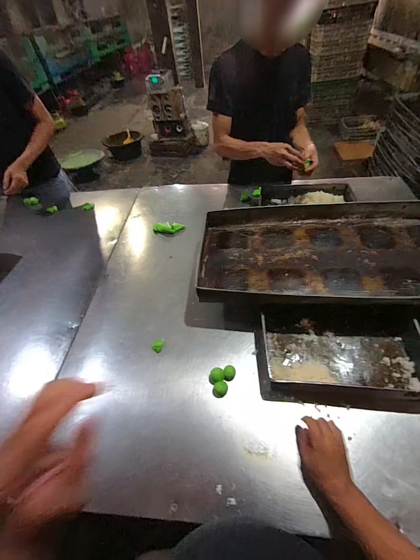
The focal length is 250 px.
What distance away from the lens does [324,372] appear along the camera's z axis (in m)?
0.63

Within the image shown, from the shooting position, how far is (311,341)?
690 mm

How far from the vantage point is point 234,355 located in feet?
2.24

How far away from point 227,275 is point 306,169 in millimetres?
532

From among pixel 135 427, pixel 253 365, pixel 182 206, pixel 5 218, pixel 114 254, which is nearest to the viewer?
pixel 135 427

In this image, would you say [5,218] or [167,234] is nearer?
[167,234]

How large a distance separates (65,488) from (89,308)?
50.6cm

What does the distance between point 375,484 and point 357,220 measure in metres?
0.74

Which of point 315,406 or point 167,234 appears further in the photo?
point 167,234

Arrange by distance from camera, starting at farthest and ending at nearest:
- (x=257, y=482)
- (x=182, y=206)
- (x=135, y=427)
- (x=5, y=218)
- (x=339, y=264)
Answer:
(x=5, y=218) → (x=182, y=206) → (x=339, y=264) → (x=135, y=427) → (x=257, y=482)

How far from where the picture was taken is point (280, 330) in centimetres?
72.3

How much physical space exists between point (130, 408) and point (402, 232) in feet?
3.18

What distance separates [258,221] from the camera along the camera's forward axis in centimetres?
91.8

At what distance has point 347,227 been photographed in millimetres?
862

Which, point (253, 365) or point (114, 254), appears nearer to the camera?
point (253, 365)

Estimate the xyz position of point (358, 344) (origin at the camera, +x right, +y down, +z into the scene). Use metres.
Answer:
(0.395, 0.172, 0.674)

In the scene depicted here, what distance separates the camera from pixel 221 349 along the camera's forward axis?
27.22 inches

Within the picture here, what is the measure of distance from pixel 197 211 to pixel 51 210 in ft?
2.48

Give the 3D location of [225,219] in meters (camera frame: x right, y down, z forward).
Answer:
(0.057, -0.222, 0.925)

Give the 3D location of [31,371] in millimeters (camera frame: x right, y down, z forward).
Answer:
(-497, 255, 705)

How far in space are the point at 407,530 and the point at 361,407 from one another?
203 mm

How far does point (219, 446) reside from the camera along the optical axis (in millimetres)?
562

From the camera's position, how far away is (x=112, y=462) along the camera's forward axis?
0.54 meters
